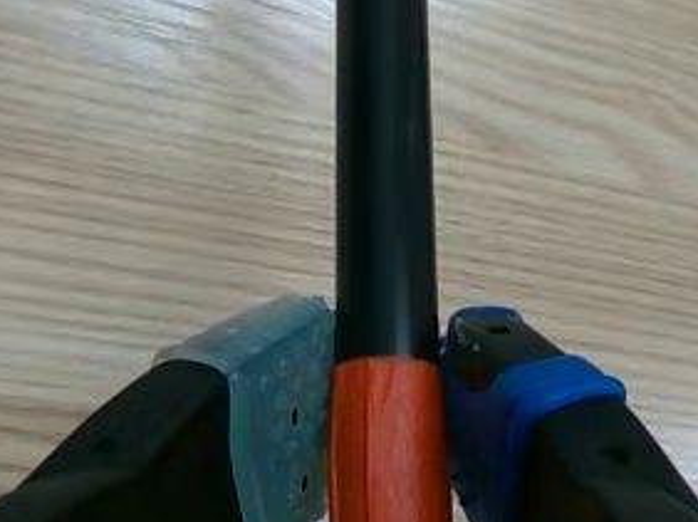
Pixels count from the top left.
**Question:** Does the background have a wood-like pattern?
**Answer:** Yes, it does.

**Question:** Is the rod located at (384, 92) less than 200 millimeters from the camera?
**Answer:** yes

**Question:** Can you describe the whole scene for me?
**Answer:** Two dark gripper fingers, one with a translucent bluish-green pad and the other with a bright blue covering, close around the reddish-orange end of an object. A straight black rod extends from that end toward the top of the picture. Behind everything is a pale surface with a wood-grain pattern.

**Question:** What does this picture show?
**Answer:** A gripper is holding a black rod by its reddish-orange end above a light wood-grain surface.

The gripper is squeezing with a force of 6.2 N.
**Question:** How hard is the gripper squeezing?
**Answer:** It is squeezing with a force of 6.2 N.

**Question:** distance between the rod located at (384, 92) and the spot at pixel (684, 72)? (Unit: millimetres) Roughly is fine. Digits only.
**Answer:** 171

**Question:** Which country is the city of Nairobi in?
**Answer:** Nairobi is in Kenya.

